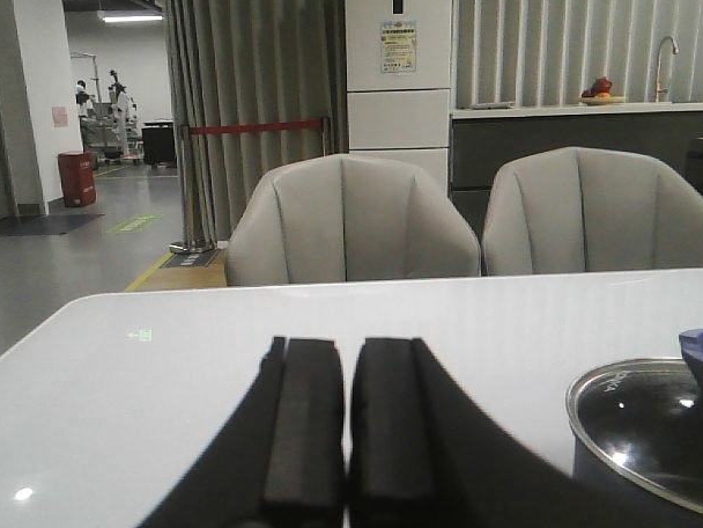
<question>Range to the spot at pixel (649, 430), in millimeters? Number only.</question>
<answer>371</answer>
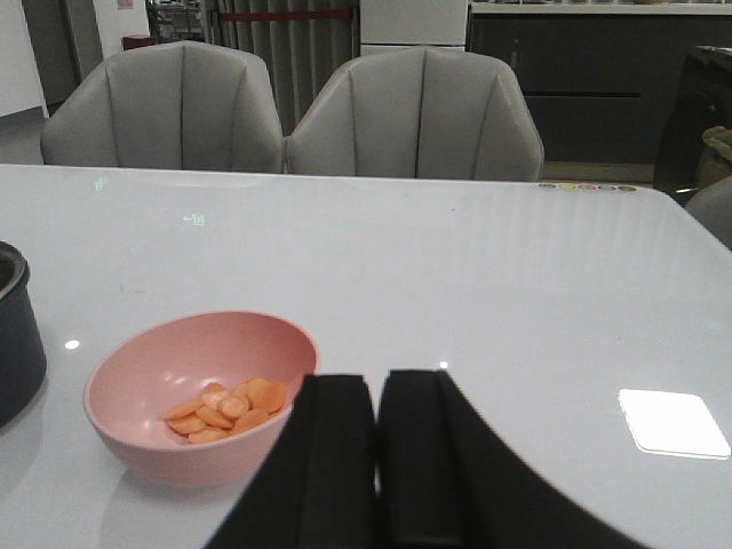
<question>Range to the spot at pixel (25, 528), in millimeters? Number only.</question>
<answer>306</answer>
